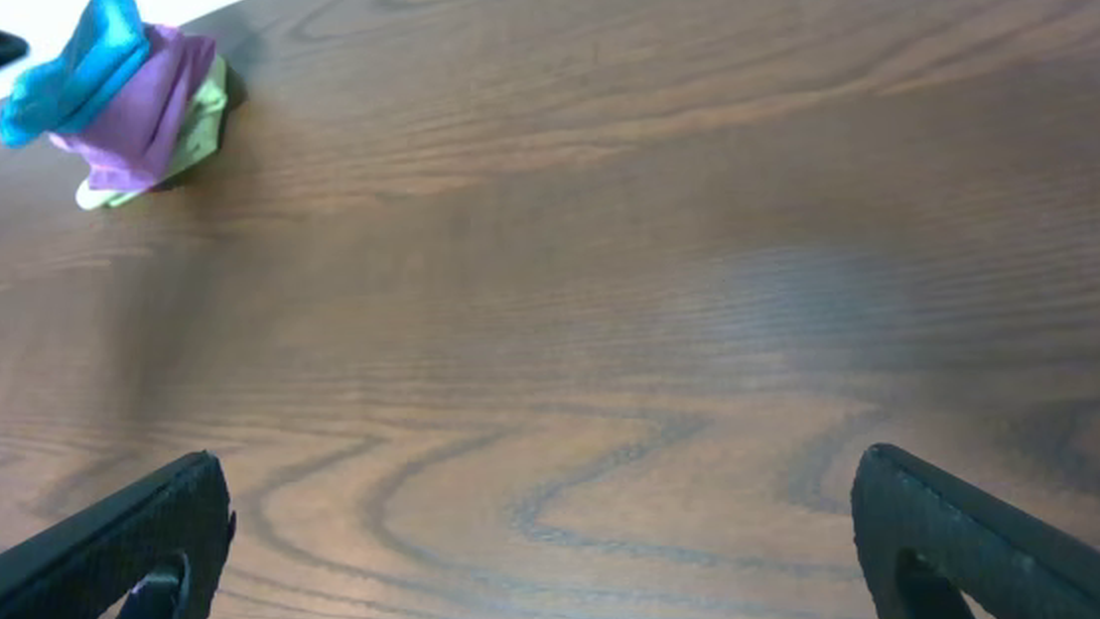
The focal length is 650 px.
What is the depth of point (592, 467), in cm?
33.3
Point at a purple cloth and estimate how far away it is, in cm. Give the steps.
Location: (126, 141)
Endpoints: (90, 177), (209, 41)
Span in the image = sqrt((209 - 90)^2 + (177 - 41)^2) = 181 px
Physical span ≈ 17.1 cm
Depth = focal length * physical span / span in the image = 650 * 17.1 / 181 = 61.4 cm
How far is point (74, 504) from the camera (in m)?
0.478
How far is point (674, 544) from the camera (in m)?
0.300
